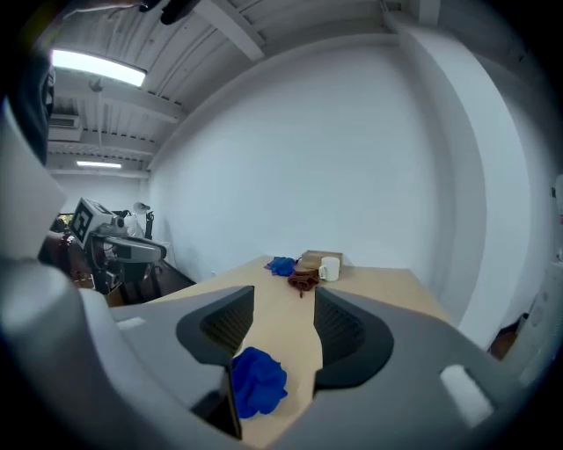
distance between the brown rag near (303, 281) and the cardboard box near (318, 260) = 8.7 inches
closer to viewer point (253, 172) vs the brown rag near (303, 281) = The brown rag near (303, 281)
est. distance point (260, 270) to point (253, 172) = 29.0 inches
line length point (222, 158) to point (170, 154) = 77.2 inches
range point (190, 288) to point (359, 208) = 37.3 inches
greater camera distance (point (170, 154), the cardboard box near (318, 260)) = Point (170, 154)
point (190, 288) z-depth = 19.2 inches
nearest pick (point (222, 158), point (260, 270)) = Point (260, 270)
